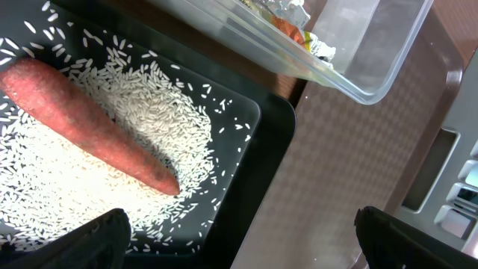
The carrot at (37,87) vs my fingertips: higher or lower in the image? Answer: In the image, the carrot at (37,87) appears higher than the fingertips.
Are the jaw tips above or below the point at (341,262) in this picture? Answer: In the picture, the jaw tips are above the point at (341,262).
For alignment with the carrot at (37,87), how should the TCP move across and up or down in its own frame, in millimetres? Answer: Shift 105mm left and 40mm up.
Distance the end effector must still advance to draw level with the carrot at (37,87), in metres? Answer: It's 0.053m.
